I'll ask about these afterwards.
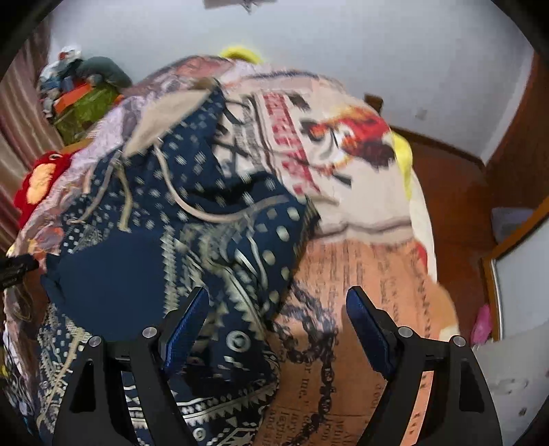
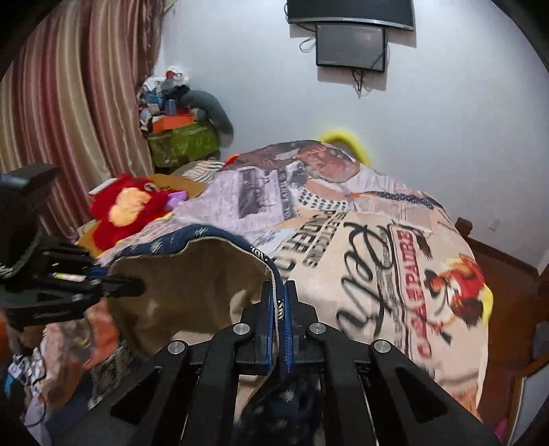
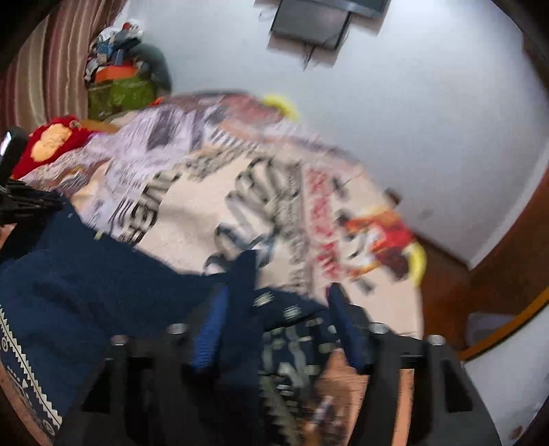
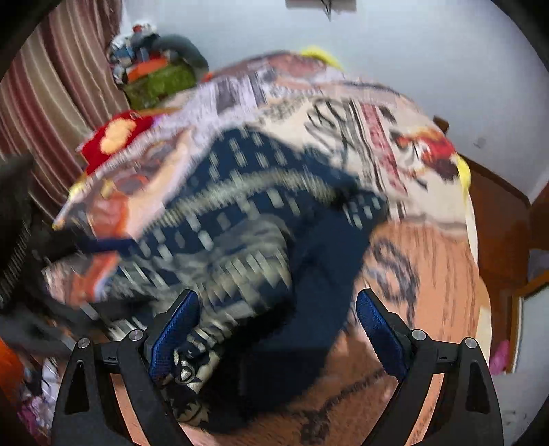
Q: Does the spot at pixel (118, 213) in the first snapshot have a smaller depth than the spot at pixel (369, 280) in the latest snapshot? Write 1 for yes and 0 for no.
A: 0
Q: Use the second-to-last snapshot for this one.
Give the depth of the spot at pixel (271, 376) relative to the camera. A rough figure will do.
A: 0.11 metres
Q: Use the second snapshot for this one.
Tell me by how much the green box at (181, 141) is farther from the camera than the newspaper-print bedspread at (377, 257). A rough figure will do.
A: 0.98 metres
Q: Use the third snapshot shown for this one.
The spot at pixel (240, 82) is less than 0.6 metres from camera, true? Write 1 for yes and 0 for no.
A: 0
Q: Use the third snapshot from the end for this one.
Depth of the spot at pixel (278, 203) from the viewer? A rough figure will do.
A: 0.52 metres
